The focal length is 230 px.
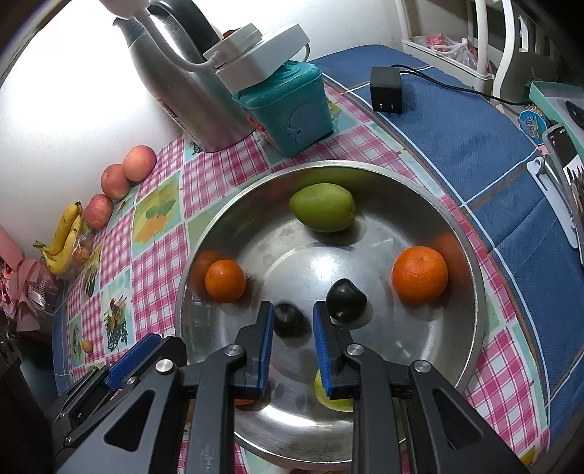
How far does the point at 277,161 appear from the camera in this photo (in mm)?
240

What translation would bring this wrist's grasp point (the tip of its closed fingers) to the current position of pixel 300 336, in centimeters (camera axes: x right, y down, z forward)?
(0.6, 3.0, 3.5)

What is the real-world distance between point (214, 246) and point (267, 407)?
0.15 m

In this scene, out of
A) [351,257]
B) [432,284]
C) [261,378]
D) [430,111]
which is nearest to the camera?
[261,378]

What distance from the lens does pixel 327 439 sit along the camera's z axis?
0.12m

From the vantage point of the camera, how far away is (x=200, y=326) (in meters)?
0.18

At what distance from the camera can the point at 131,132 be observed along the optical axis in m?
0.32

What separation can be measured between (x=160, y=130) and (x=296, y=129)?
1.094 ft

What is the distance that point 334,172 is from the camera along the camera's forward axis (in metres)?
0.17

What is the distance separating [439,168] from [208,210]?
0.25 meters

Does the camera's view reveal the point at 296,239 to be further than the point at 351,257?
Yes

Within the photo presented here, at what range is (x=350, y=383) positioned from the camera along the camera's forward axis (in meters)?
0.06

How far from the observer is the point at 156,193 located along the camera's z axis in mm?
311

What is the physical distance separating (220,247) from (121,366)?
13.4 cm

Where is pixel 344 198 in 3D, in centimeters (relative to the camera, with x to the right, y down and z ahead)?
(3.8, -3.7, 15.4)

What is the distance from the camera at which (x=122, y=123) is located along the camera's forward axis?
0.30m

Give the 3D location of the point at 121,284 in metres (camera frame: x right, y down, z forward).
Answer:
(-0.263, 0.053, 0.272)

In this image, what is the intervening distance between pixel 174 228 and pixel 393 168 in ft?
0.86

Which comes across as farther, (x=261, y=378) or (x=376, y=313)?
(x=376, y=313)

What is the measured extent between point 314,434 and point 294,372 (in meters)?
0.05

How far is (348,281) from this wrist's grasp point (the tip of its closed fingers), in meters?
0.04

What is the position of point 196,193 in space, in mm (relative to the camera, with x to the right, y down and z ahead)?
(-124, -75, 267)

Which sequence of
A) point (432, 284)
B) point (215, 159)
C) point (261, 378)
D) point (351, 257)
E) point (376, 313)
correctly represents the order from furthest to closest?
1. point (215, 159)
2. point (351, 257)
3. point (376, 313)
4. point (432, 284)
5. point (261, 378)

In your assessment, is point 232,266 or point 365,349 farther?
point 232,266

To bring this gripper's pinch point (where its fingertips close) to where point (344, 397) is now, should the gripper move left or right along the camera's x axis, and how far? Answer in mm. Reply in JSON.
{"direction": "right", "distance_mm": 18}

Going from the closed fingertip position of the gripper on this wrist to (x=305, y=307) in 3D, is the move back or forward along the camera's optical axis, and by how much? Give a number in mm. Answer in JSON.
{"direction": "forward", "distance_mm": 43}

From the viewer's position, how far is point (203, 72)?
185 mm
